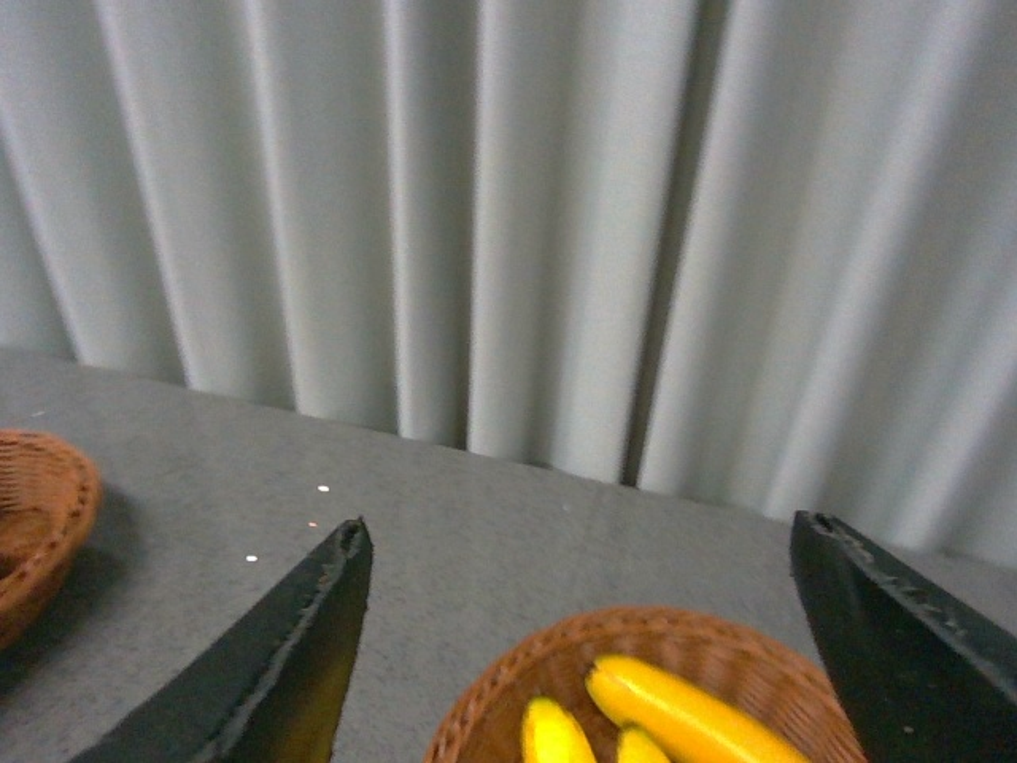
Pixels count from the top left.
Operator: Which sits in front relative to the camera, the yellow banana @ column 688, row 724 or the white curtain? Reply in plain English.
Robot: Between the yellow banana @ column 688, row 724 and the white curtain, the one closer to the camera is the yellow banana.
